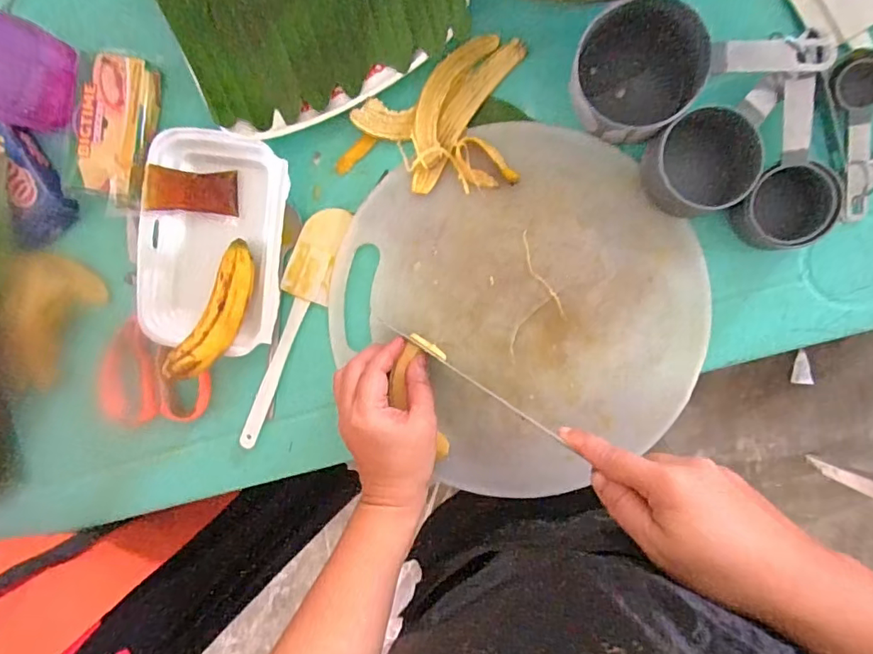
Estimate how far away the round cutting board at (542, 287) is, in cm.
41.0
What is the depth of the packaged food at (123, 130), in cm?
43.2
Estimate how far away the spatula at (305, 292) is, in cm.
44.6
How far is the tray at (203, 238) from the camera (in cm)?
43.5
